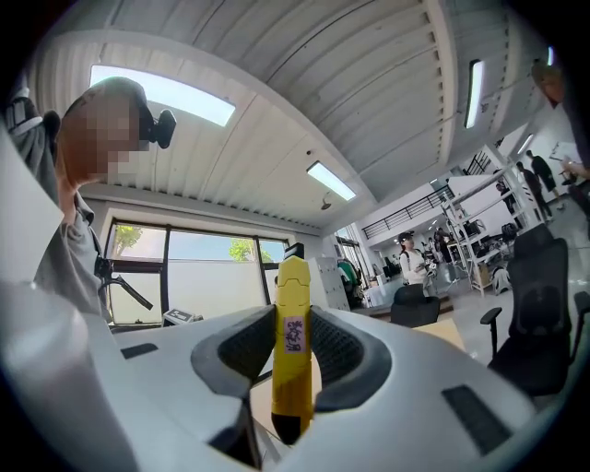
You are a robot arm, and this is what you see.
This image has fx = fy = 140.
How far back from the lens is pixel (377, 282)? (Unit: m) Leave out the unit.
6.591
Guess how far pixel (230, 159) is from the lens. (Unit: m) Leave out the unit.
1.569
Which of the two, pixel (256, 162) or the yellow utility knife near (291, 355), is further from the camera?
pixel (256, 162)
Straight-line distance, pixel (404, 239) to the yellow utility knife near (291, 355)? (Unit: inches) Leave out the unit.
90.1
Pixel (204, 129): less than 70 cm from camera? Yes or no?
No.
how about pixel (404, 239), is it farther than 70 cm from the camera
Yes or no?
Yes.
